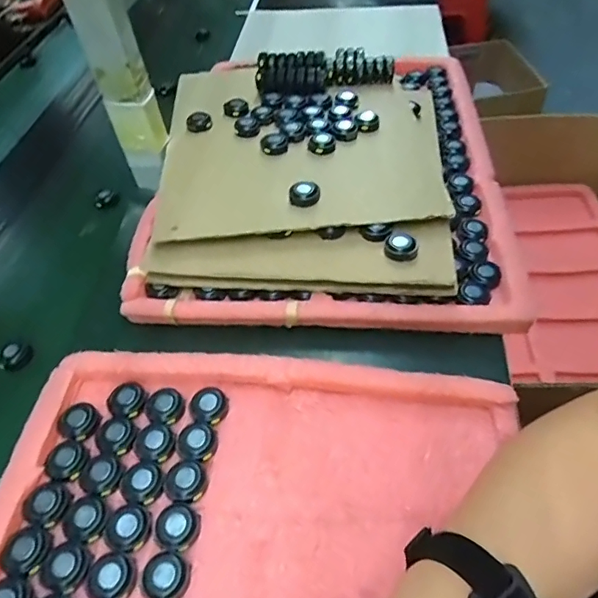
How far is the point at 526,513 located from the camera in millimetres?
279

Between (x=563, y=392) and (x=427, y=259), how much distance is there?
0.218m

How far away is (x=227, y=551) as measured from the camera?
32.9 centimetres

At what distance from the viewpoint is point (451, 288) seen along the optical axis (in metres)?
0.436

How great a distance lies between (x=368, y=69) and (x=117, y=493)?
567 millimetres

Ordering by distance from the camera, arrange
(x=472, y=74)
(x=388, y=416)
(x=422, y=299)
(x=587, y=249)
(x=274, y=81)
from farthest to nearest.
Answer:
(x=472, y=74)
(x=587, y=249)
(x=274, y=81)
(x=422, y=299)
(x=388, y=416)

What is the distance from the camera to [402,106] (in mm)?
598

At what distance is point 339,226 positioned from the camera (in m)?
0.468

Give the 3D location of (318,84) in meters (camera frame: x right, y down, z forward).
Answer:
(0.024, -0.270, 0.607)

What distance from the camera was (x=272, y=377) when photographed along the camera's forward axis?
15.39 inches

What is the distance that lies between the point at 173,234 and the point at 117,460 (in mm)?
212

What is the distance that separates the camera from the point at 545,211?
0.887 meters

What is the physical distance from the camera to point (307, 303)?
44.2 centimetres

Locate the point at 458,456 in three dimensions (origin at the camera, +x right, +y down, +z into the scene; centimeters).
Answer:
(12.0, 11.9, 36.4)

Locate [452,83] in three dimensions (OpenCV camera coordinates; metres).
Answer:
(0.221, -0.310, 0.694)

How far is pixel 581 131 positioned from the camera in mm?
847

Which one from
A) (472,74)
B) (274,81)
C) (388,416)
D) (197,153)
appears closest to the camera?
(388,416)

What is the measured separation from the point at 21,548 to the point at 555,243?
86.6 cm

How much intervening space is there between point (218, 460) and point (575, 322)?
2.064 ft

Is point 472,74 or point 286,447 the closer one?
point 286,447

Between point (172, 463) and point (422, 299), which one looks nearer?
point (172, 463)

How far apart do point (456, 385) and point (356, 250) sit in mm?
157

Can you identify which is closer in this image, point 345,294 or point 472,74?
point 345,294
